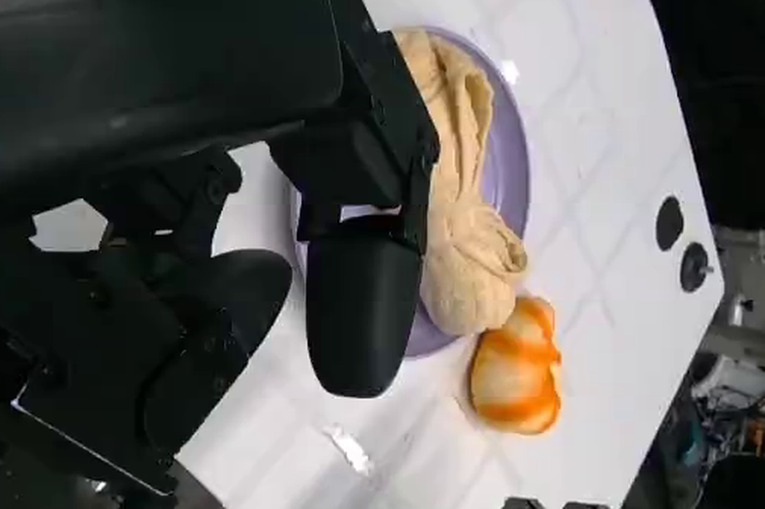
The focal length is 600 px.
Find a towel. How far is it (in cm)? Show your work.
Location: (476, 256)
Edge pixels: (451, 43), (479, 332)
Size in the image = sqrt((479 - 451)^2 + (332 - 43)^2) = 290 px
Physical size: about 17.7 cm
Depth = focal length * physical size / size in the image = 600 * 17.7 / 290 = 36.6 cm
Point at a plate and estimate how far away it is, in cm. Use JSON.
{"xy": [506, 155], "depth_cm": 42.2}
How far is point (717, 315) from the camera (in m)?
1.826
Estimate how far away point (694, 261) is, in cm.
67.8
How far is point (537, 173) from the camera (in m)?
0.469
